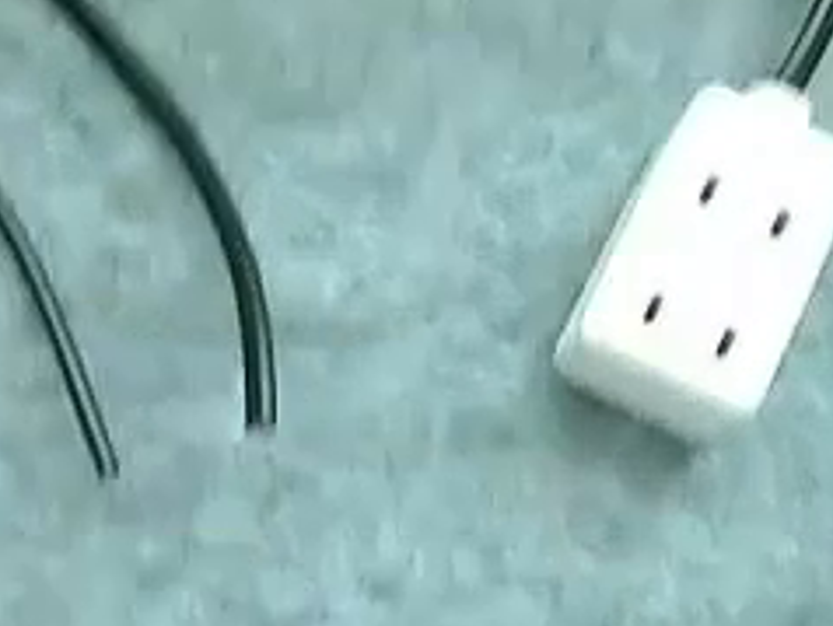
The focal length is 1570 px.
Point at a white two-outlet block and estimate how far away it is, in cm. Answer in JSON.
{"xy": [719, 246], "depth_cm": 23.6}
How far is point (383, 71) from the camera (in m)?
0.26
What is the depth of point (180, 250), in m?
0.26
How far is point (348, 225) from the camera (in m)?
0.26
